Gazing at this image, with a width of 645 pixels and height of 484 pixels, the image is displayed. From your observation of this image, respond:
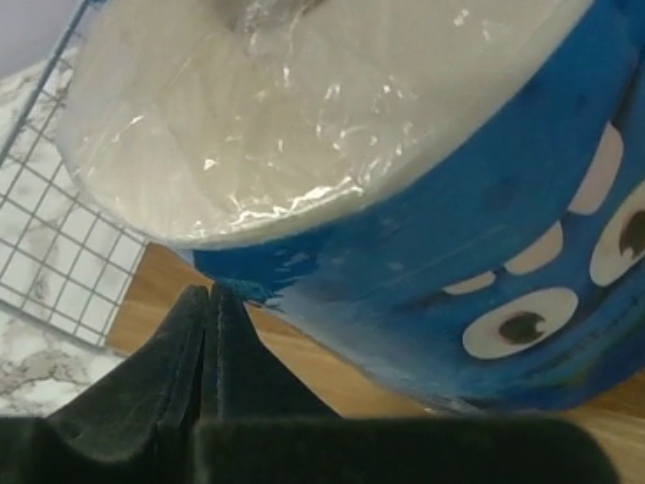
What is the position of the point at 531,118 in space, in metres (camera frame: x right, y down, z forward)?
(0.026, -0.015, 0.088)

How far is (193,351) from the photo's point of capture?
10.4 centimetres

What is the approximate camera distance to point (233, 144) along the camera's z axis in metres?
0.098

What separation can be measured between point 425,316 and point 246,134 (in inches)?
1.61

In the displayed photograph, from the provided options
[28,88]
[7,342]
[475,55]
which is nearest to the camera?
[475,55]

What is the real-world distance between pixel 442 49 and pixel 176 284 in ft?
0.592

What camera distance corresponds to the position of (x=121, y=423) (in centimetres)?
7.6

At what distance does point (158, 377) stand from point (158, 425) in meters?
0.018

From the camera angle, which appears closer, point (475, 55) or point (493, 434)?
point (493, 434)

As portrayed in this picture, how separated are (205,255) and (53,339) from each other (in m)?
0.228

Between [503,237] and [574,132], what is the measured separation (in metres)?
0.017

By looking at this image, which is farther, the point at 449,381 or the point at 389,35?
the point at 449,381

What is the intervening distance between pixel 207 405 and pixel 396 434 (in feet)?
0.175

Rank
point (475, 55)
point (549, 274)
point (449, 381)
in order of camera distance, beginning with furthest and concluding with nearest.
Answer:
point (449, 381) > point (549, 274) > point (475, 55)

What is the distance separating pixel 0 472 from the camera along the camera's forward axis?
0.104ft

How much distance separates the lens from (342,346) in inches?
5.03

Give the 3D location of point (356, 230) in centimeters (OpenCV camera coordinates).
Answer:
(0.4, -0.2, 9.1)

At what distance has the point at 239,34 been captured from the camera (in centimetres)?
11.0

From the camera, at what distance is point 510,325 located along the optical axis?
0.397ft

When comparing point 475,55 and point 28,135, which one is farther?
point 28,135

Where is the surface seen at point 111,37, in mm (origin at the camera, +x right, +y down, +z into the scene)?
(-42, -40, 131)

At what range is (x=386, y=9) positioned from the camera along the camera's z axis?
0.095 metres

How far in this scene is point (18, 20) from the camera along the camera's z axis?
41.3 centimetres
